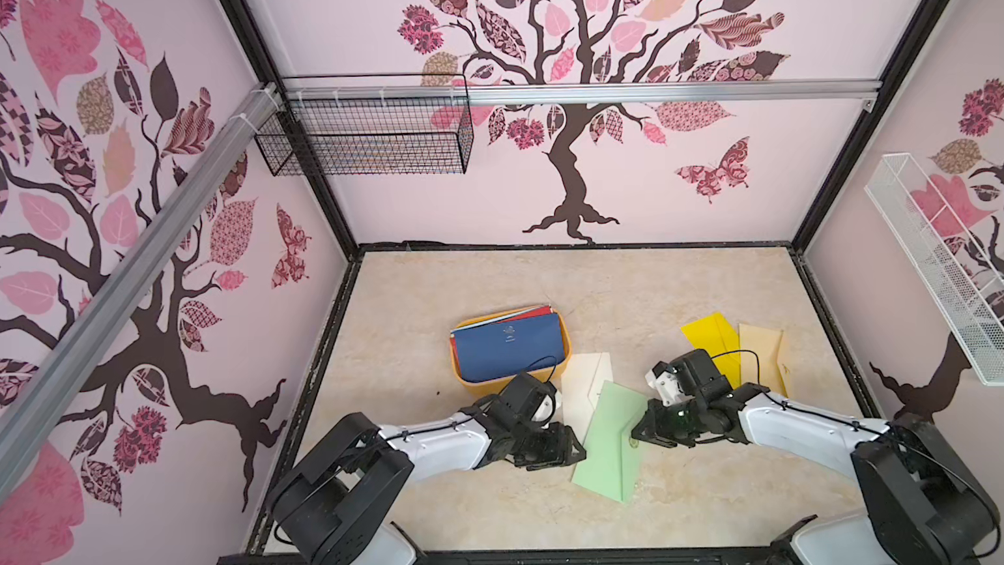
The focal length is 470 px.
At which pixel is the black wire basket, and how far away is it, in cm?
(294, 141), 100.0 cm
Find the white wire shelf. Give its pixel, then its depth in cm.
(945, 266), 82.3 cm
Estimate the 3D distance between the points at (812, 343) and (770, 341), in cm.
9.3
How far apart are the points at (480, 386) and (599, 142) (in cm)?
59.8
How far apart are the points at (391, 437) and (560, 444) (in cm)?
34.7
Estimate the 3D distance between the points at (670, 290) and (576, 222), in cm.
30.0
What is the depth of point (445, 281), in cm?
117.7
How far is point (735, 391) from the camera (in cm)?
68.9
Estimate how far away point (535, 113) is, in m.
1.018
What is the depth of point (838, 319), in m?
1.132
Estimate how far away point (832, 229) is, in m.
1.161
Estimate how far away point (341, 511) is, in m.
0.443
